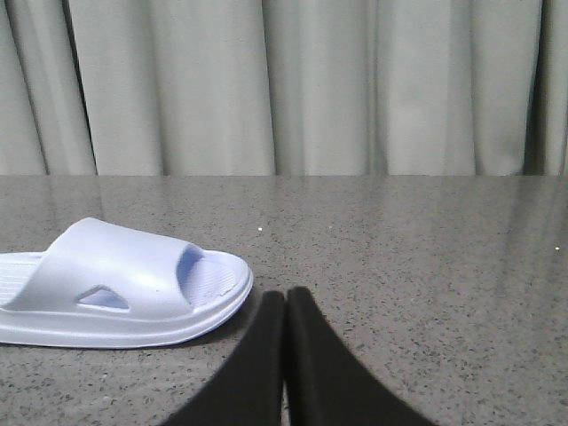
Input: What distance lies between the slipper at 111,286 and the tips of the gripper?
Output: About 18.2 centimetres from the slipper at 111,286.
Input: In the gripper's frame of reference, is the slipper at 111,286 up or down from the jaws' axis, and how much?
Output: You'd move 6.8 centimetres down.
